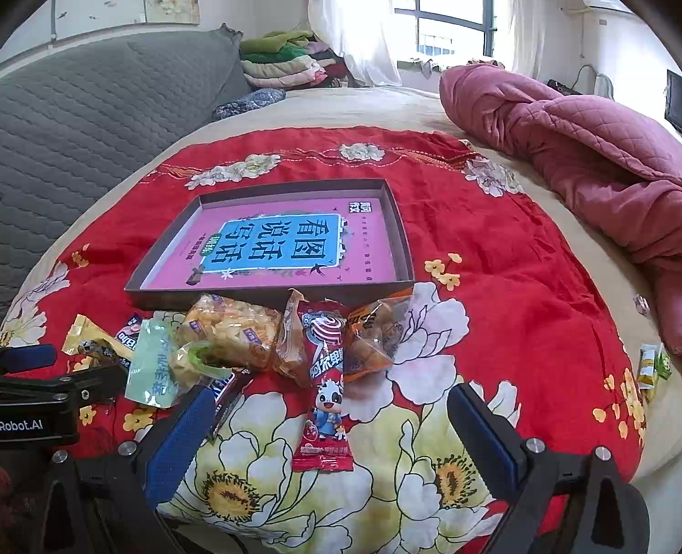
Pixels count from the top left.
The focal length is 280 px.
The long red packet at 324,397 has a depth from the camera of 15.8 centimeters.
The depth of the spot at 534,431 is 15.5 centimeters.
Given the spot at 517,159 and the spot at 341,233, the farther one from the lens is the spot at 517,159.
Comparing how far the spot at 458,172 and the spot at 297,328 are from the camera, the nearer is the spot at 297,328.
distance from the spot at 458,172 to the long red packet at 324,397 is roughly 48.9 centimeters
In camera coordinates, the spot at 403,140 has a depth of 56.5 centimeters.
